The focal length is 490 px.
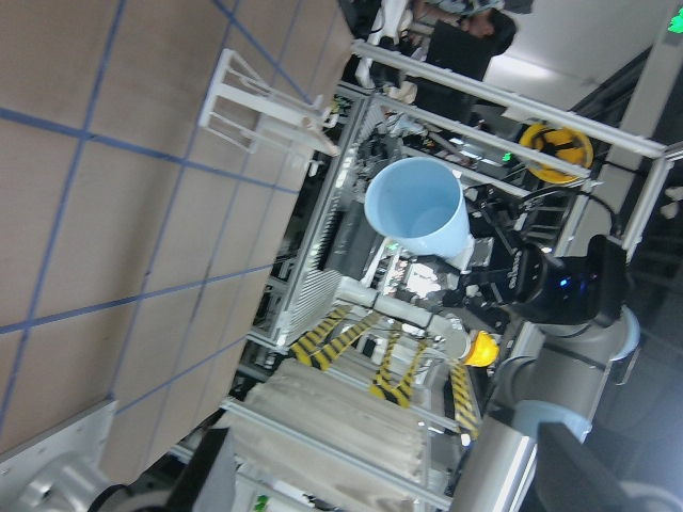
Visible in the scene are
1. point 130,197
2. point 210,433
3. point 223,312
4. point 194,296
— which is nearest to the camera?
point 210,433

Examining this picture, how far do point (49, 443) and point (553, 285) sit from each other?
2.346ft

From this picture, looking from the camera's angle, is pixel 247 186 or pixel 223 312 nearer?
pixel 247 186

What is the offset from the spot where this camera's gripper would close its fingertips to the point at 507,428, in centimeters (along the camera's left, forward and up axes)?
(-19.1, 45.6, -15.5)

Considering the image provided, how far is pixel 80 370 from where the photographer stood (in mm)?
745

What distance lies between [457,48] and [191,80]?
1862mm

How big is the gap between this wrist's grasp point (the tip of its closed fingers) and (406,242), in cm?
29.6

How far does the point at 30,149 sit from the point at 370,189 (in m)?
0.347

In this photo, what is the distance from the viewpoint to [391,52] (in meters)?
1.384

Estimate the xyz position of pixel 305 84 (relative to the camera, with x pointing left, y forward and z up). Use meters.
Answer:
(0.092, 1.180, 0.413)

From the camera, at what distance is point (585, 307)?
18.36 inches

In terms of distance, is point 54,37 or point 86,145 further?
point 86,145

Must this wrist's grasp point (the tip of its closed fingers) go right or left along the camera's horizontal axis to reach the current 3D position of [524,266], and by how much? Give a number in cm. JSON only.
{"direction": "right", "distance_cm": 16.8}

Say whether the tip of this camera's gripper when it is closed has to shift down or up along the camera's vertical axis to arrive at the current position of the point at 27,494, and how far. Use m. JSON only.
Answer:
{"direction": "down", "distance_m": 0.277}

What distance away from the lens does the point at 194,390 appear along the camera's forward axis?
129.0cm

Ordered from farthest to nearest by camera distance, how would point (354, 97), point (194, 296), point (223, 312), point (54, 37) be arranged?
1. point (354, 97)
2. point (223, 312)
3. point (194, 296)
4. point (54, 37)

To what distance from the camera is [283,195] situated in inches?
53.53

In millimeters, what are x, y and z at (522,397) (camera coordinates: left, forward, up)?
(-208, 578, -163)

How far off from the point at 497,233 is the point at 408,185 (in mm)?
113

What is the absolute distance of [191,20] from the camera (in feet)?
2.187

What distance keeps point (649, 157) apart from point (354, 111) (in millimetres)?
1081

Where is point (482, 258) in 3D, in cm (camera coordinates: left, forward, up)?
(-14.0, 49.9, -0.1)

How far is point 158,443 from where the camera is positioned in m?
1.189

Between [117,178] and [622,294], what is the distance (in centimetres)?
60.6

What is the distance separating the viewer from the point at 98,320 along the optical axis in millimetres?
739

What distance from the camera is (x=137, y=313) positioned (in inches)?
33.10

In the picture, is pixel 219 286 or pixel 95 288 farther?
pixel 219 286
